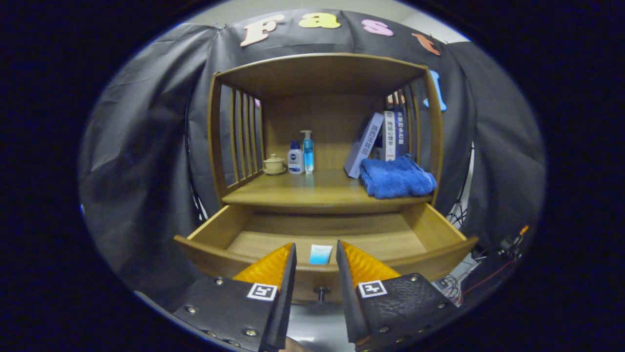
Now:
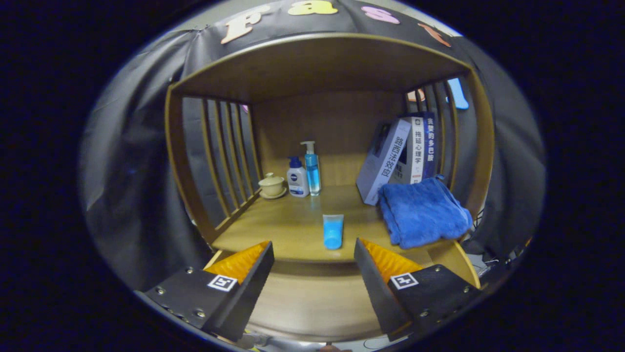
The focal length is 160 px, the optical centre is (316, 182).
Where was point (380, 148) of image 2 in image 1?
[362, 136]
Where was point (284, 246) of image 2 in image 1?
[283, 198]
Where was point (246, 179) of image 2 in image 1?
[254, 158]
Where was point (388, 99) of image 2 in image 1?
[372, 101]
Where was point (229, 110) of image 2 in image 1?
[248, 101]
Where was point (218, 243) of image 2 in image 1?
[228, 197]
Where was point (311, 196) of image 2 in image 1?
[306, 174]
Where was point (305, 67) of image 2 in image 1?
[309, 74]
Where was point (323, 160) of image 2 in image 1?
[317, 147]
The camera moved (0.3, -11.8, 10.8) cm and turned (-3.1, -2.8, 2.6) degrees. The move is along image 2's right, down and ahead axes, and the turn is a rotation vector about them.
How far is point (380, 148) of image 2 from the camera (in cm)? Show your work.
Same point in image 1: (362, 136)
Lens distortion: too large to triangulate
Depth by eye ~ 40.1 cm
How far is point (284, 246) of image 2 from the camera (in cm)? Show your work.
Same point in image 1: (283, 198)
Lens distortion: too large to triangulate
Depth by eye ~ 28.2 cm
